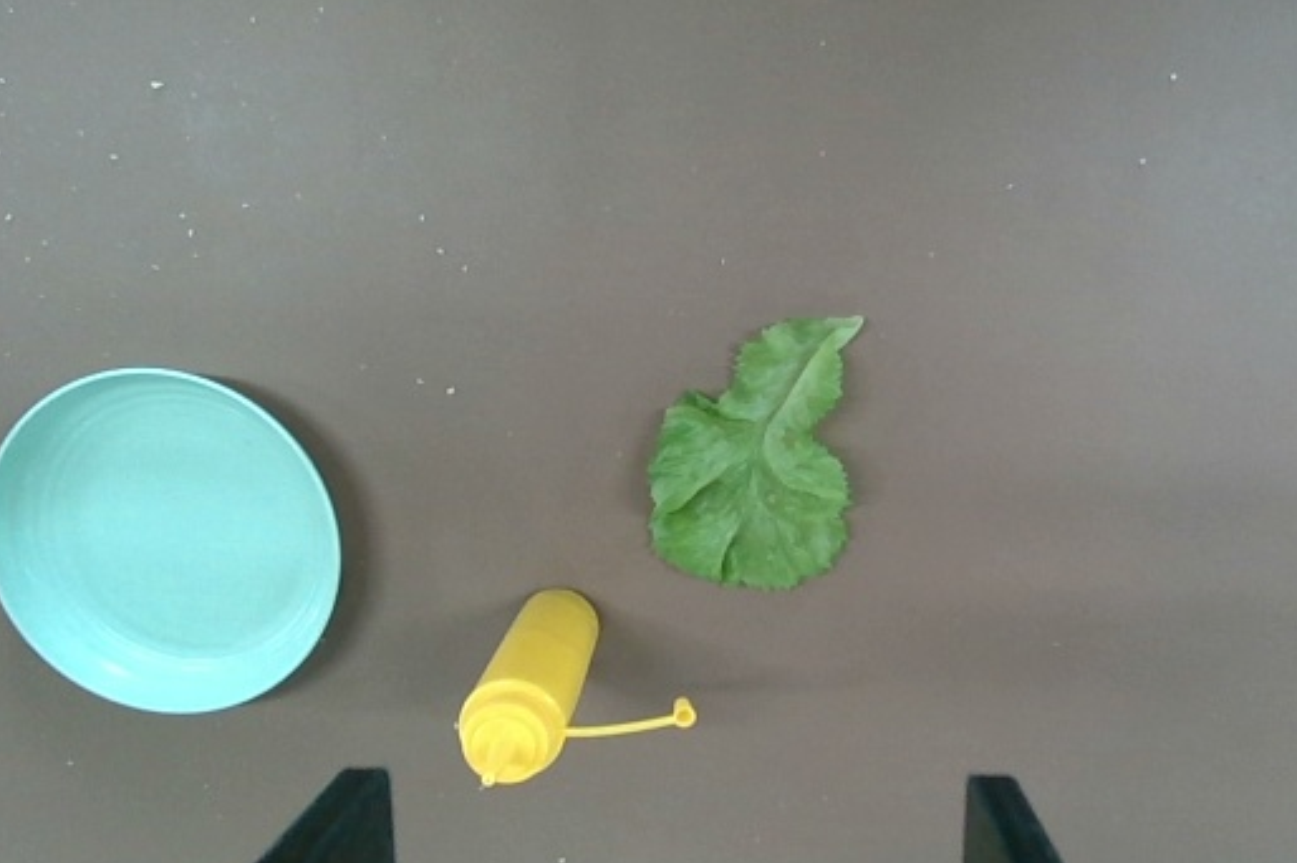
The true width of the mint-green plate is 20 cm.
The yellow squeeze bottle has a depth from the camera of 42 cm.
The distance between the lens and the mint-green plate is 56 cm.
distance from the leaf seen at <750, 490> to the yellow squeeze bottle seen at <513, 727> is roughly 19 cm
